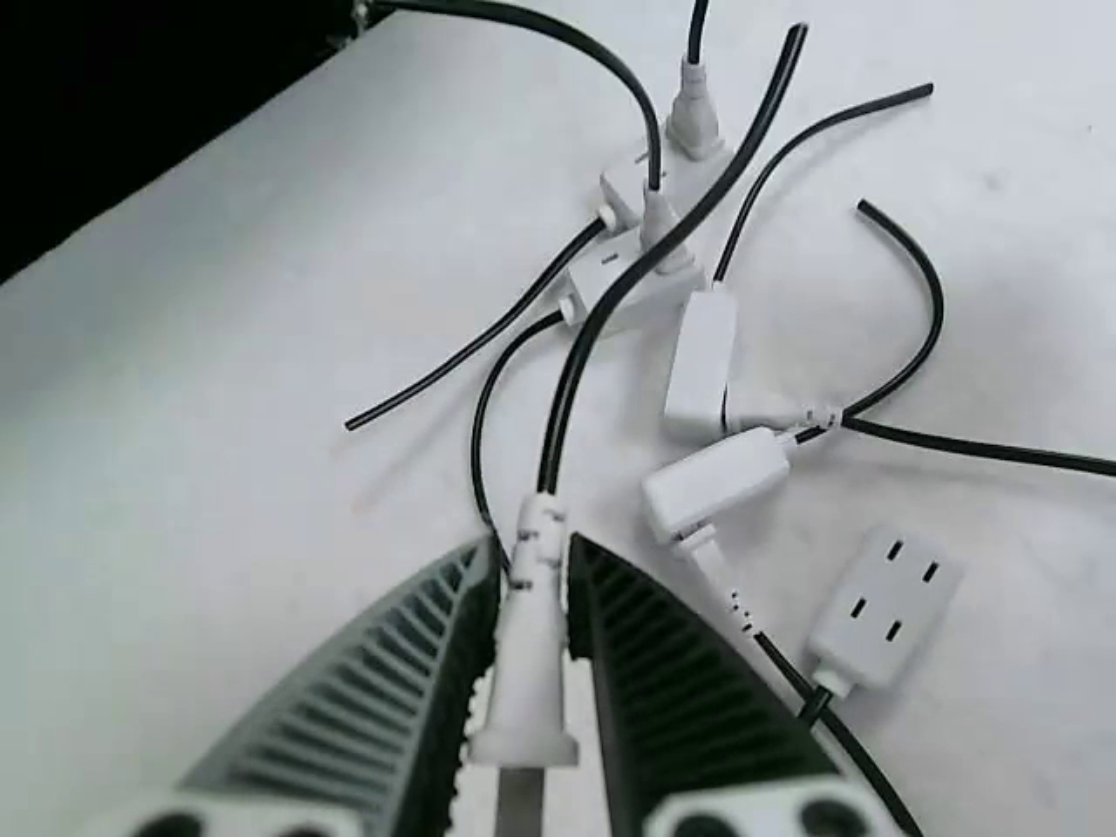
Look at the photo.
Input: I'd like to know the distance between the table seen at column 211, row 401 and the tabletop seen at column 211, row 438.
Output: 0.7 inches
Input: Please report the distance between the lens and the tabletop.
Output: 13.5 inches
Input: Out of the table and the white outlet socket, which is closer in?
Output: The white outlet socket
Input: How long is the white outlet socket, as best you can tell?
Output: 2.0 inches
